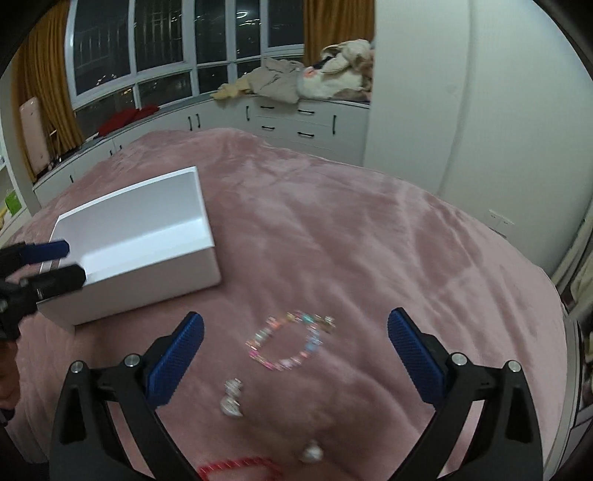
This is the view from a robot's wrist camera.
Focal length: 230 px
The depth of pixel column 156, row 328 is 23.8 cm.
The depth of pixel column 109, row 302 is 21.7 cm.
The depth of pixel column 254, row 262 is 31.4 cm.
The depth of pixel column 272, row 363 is 21.6 cm.
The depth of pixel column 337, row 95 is 113.0 cm.
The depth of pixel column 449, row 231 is 33.1 cm.
